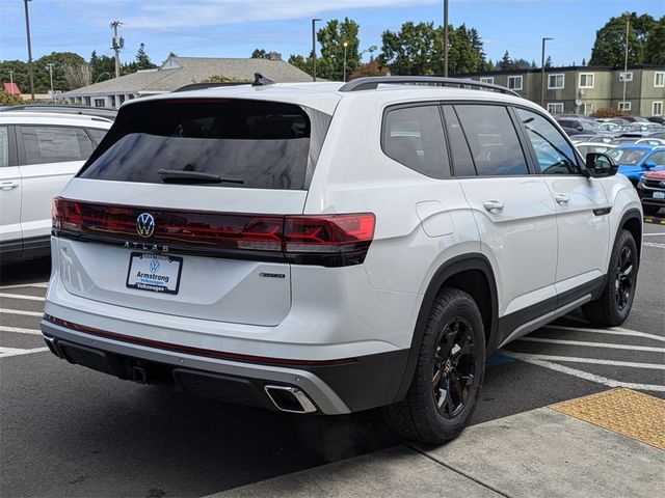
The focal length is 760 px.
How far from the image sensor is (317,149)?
3400mm

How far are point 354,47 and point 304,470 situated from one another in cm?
7621

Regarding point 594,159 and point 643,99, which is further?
point 643,99

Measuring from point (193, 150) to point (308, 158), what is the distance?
0.63 metres

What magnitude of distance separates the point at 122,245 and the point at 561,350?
12.1 ft

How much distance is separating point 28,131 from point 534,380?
596 cm

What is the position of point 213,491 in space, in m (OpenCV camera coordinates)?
(-0.56, 1.14, 3.58)

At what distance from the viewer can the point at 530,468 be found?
150 inches

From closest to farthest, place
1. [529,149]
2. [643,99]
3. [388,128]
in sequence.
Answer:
[388,128]
[529,149]
[643,99]

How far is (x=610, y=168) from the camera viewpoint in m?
5.80

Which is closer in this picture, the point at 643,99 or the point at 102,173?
the point at 102,173

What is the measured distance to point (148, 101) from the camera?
402 cm

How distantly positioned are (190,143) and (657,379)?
362 centimetres

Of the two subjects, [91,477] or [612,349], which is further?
[612,349]

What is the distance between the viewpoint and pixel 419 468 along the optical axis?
150 inches

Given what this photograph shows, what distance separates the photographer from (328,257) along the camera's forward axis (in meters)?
3.22

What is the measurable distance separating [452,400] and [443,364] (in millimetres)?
283

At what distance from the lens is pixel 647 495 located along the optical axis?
11.7ft

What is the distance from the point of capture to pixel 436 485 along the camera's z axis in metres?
3.62

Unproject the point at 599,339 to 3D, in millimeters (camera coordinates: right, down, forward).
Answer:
(2174, 742, 6219)

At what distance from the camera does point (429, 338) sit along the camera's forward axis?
373 centimetres

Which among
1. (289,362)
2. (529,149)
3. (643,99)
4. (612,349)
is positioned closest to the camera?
(289,362)

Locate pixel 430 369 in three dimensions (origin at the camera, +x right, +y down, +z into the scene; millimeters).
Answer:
(486, 599, 3770)
